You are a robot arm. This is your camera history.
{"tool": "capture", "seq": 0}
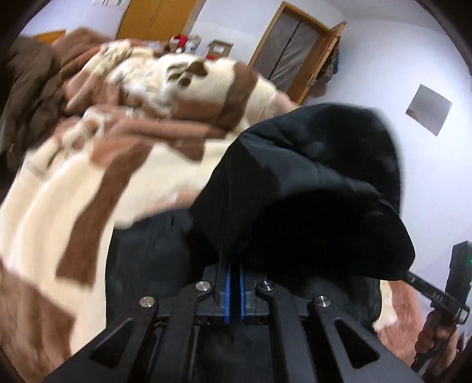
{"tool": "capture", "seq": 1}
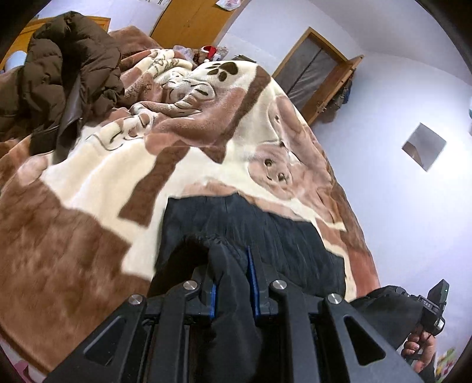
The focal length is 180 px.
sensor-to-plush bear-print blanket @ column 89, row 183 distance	28.4 centimetres.
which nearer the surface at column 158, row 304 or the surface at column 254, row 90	The surface at column 158, row 304.
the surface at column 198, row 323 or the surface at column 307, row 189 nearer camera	The surface at column 198, row 323.
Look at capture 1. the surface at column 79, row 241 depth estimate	22.1 centimetres.
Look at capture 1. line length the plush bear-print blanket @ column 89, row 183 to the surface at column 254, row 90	58.8 centimetres.
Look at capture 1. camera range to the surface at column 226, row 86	54.3 centimetres.
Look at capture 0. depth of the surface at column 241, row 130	49.0 centimetres.
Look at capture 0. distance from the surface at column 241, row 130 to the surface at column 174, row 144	19.5 centimetres.
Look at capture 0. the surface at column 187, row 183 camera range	34.7 centimetres.
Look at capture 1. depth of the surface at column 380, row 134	124.1 centimetres.
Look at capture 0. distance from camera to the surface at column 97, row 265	18.7 centimetres.
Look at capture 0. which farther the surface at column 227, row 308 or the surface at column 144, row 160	The surface at column 144, row 160.
